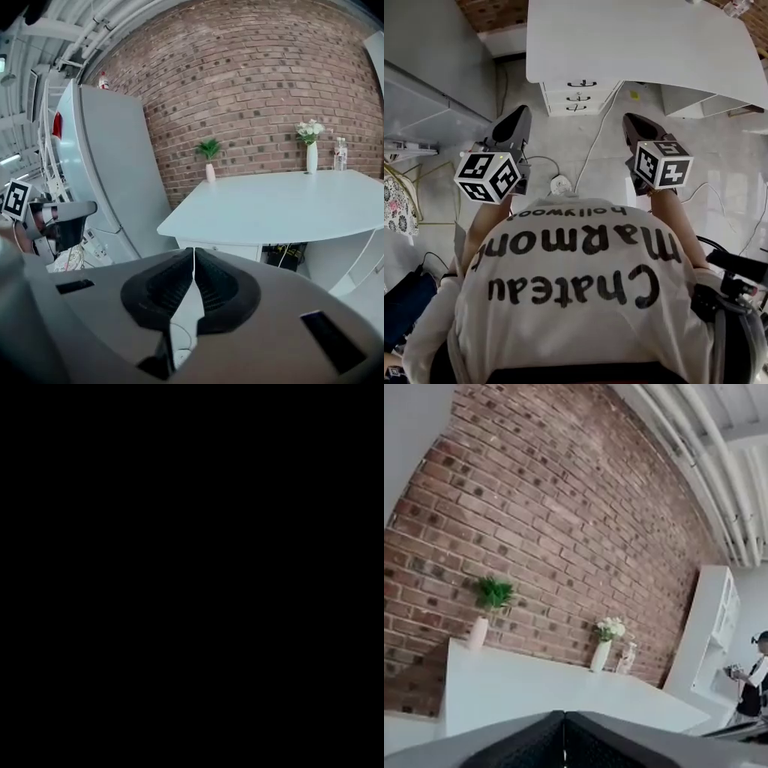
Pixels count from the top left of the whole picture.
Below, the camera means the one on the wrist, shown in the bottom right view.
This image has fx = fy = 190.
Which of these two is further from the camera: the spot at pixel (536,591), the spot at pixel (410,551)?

the spot at pixel (536,591)

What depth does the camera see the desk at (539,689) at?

about 0.514 m

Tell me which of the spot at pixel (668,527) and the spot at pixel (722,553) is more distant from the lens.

the spot at pixel (722,553)

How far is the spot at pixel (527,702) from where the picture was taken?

about 0.406 m

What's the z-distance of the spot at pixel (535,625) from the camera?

about 0.873 m

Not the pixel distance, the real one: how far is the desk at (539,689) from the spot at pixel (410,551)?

about 0.670 m

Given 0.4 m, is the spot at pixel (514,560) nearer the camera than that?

no

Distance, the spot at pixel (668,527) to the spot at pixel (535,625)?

about 1.298 m

